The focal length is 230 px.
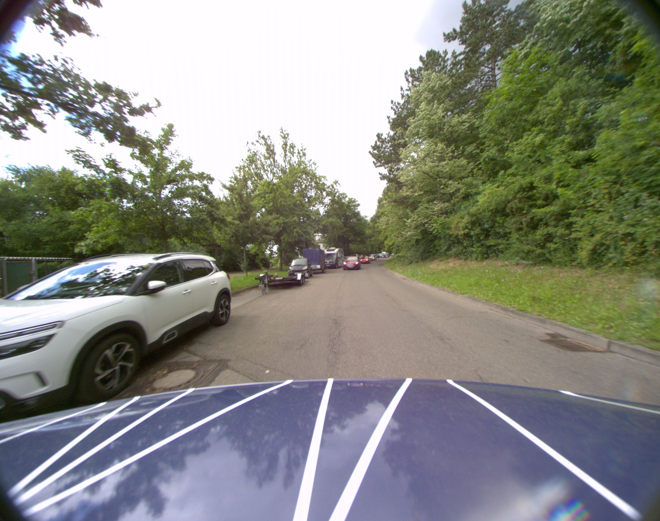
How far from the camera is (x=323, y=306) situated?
7.85 meters

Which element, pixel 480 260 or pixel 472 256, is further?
pixel 472 256

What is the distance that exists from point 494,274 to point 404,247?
1737cm

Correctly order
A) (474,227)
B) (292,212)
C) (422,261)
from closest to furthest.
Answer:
(474,227), (422,261), (292,212)

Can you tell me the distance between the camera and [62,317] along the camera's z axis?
2531 mm

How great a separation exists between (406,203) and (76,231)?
24.3m

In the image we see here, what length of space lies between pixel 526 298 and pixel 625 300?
1.62 metres

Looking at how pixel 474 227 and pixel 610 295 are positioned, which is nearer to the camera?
pixel 610 295

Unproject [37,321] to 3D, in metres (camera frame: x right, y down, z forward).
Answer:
(-3.07, 0.61, 2.42)

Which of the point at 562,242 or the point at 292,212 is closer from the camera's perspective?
the point at 562,242

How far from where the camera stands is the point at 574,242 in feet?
22.1

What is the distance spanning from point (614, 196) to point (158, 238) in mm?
14198

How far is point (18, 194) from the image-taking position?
16486mm

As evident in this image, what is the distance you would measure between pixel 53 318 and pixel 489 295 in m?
8.57

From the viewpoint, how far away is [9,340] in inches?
80.9

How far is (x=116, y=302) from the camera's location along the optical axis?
9.55 ft

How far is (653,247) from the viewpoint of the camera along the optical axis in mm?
5216

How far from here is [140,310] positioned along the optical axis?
3158mm

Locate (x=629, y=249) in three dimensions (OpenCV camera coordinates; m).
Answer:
(6.24, -0.28, 4.85)

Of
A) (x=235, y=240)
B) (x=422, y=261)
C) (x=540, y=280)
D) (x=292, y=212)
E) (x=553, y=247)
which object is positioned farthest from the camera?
(x=292, y=212)

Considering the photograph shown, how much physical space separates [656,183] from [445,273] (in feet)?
23.6

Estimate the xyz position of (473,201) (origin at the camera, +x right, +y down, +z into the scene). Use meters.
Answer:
(7.27, -3.13, 11.84)

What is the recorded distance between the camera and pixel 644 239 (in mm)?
4800
